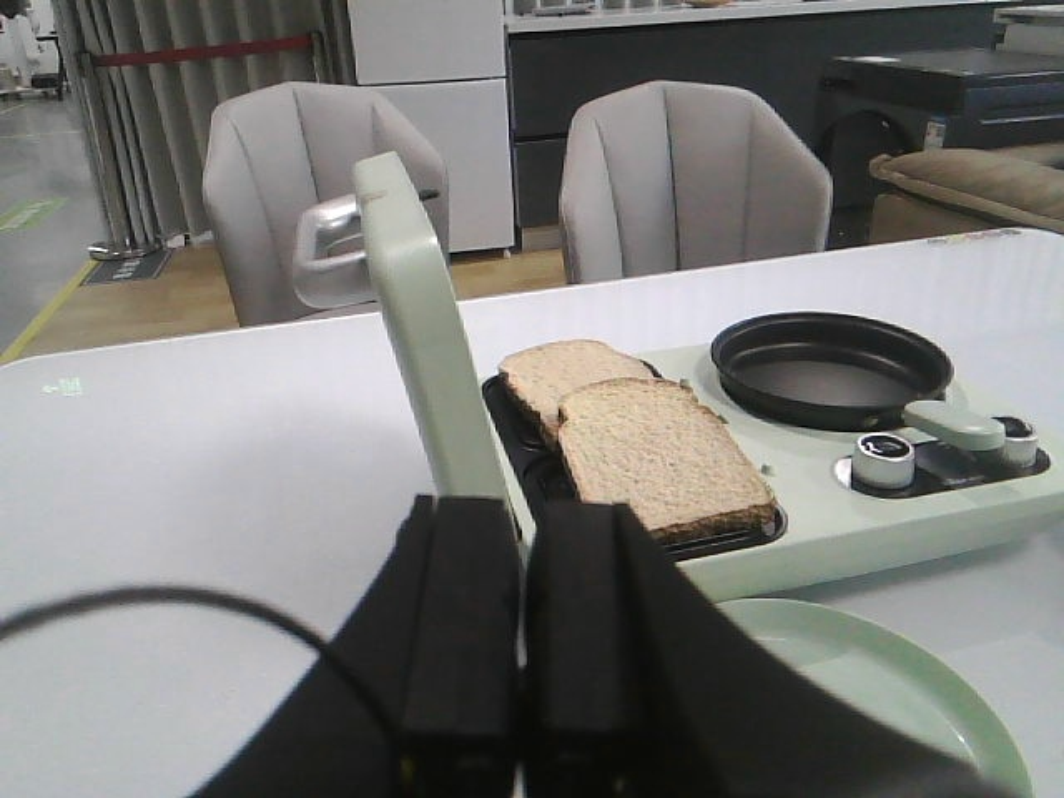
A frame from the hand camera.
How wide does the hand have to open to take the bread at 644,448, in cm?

10.1 centimetres

